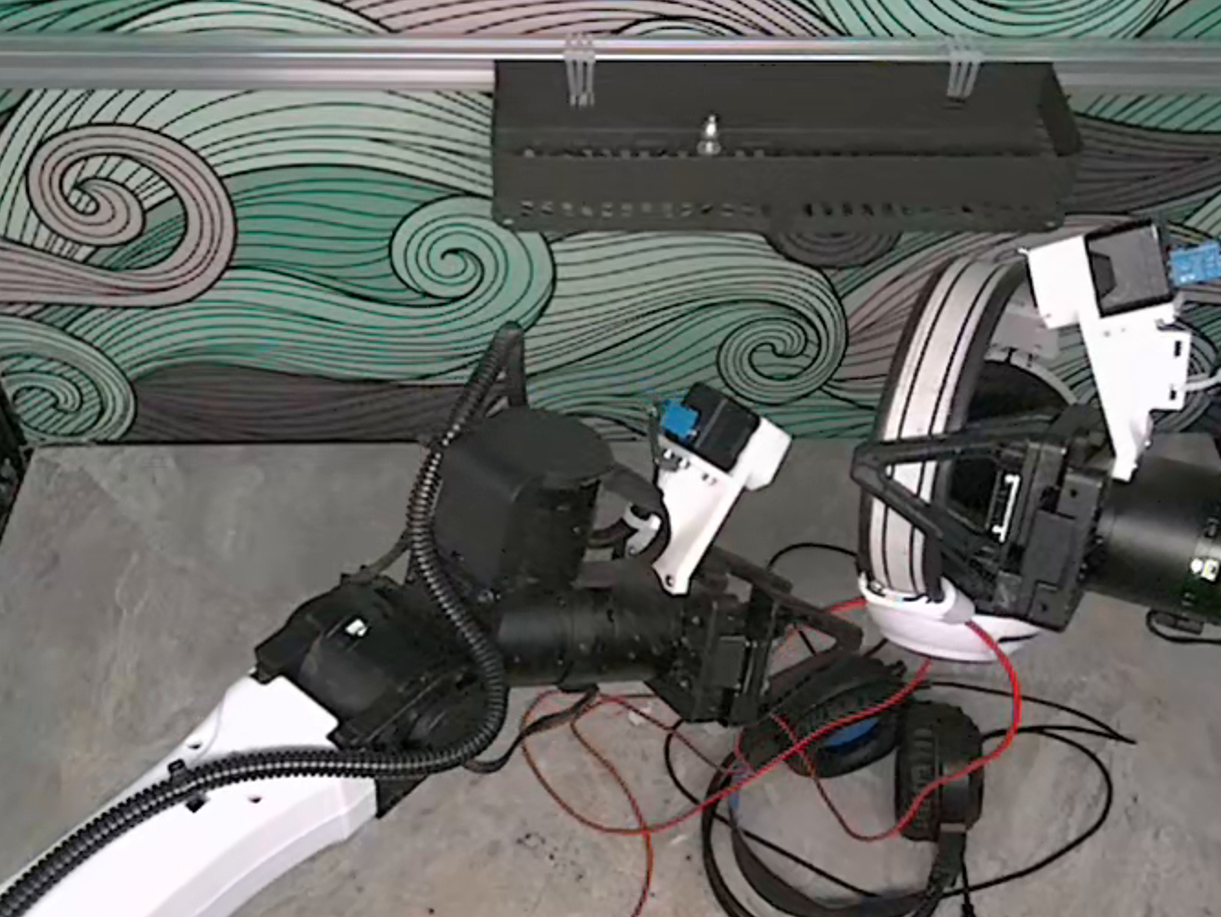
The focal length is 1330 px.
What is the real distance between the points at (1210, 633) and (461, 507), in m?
0.820
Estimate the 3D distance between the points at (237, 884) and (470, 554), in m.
0.156
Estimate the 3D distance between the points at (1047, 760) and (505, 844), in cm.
42.7
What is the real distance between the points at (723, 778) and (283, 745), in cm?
54.4
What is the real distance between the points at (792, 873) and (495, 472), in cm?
54.8
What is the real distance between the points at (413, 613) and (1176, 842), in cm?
68.6
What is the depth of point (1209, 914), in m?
0.953
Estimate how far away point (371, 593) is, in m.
0.563
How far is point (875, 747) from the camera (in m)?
1.006
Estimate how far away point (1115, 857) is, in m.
0.979
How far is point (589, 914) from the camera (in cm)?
94.7
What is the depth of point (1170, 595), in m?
0.494
